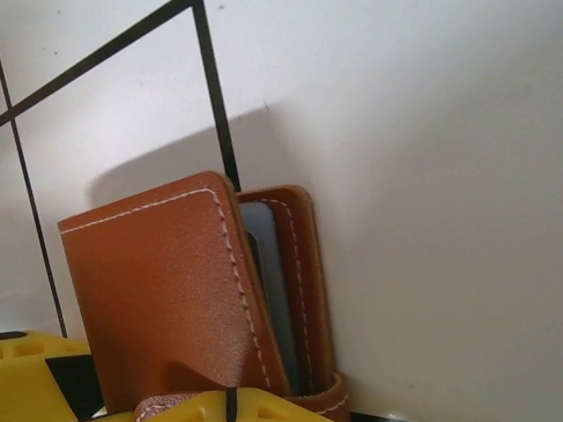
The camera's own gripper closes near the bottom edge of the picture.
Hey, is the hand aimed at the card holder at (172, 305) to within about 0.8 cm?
no
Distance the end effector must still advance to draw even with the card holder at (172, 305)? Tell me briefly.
I'd say 2 cm.
